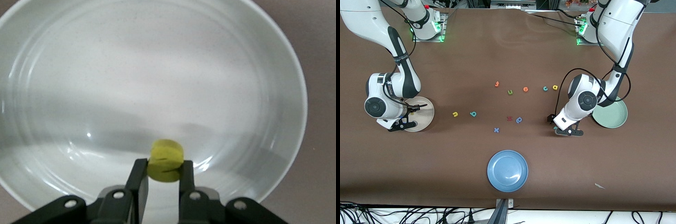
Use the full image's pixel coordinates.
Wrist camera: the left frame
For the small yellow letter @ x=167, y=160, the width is 0.018 meters.
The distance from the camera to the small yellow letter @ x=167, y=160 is 0.146 meters.
